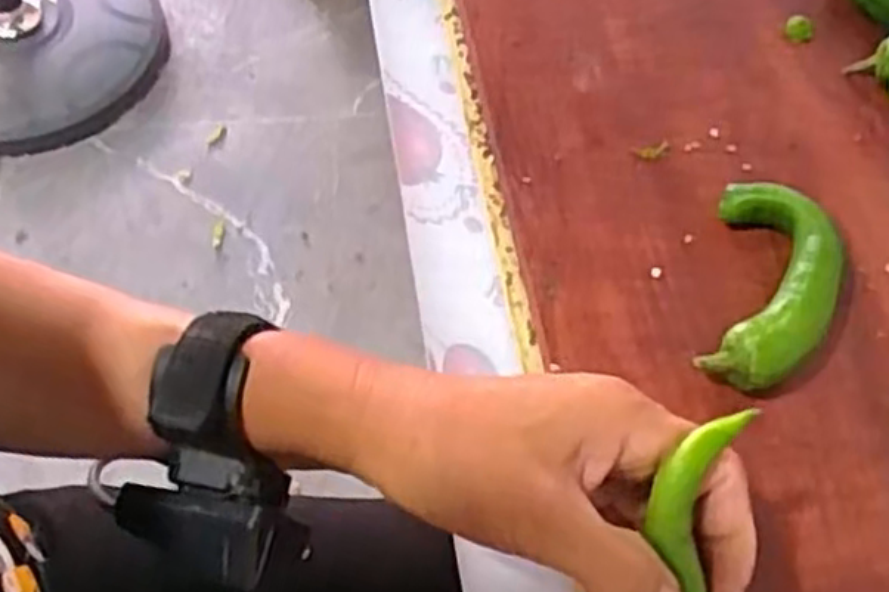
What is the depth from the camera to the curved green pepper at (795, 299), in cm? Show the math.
Opposite edges: (786, 185), (754, 395)
Actual size across the line of sight ~ 9.0 cm
Apparent size = sqrt((786 - 754)**2 + (395 - 185)**2) = 212 px
Focal length ~ 970 px
Depth = focal length * actual size / apparent size = 970 * 9.0 / 212 = 41.2 cm
